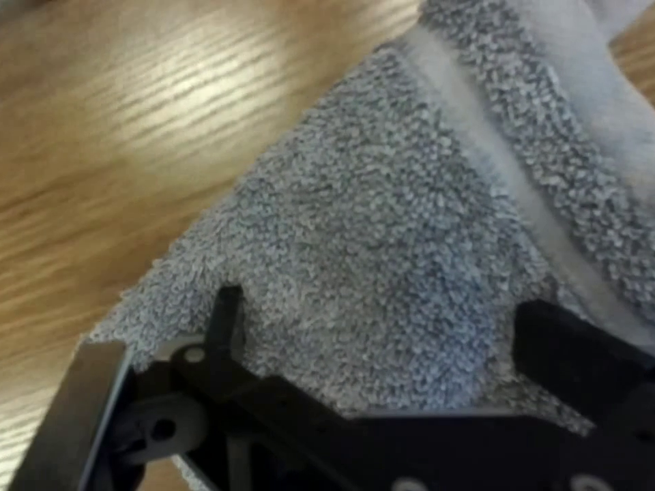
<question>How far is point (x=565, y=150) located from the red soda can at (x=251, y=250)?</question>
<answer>red soda can not visible</answer>
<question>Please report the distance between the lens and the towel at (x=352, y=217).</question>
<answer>roughly 15.1 centimeters</answer>
